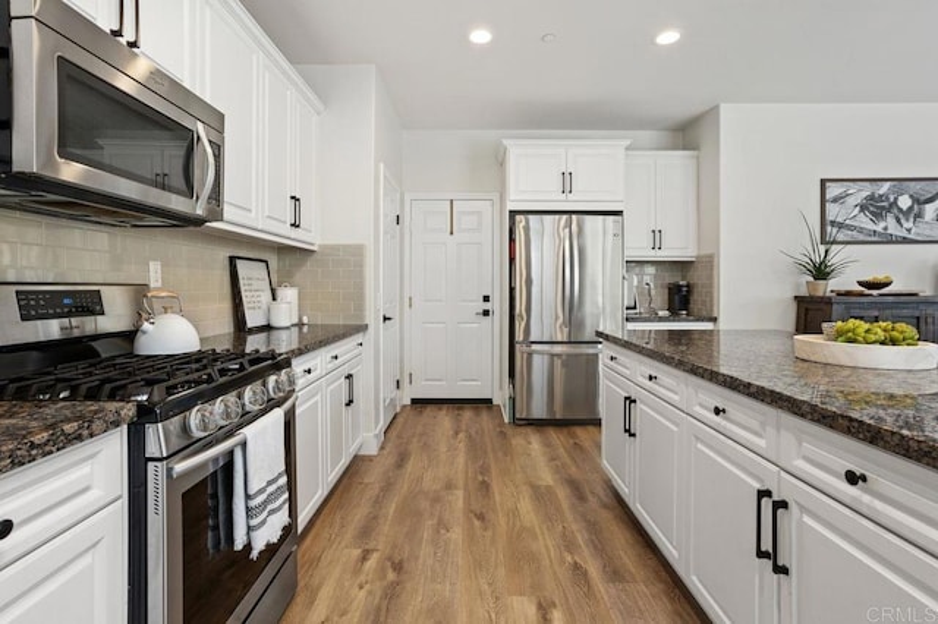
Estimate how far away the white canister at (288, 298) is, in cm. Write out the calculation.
Endpoints: (289, 284), (291, 323)
Actual size ≈ 24.9 cm
Size in pixels = sqrt((291 - 289)^2 + (323 - 284)^2) = 39 px
Focal length ≈ 470 px
Distance = focal length * actual size / size in pixels = 470 * 24.9 / 39 = 300.1 cm
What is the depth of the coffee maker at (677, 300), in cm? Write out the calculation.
Endpoints: (679, 281), (679, 315)
Actual size ≈ 32.4 cm
Size in pixels = 315 - 281 = 34 px
Distance = focal length * actual size / size in pixels = 470 * 32.4 / 34 = 447.9 cm
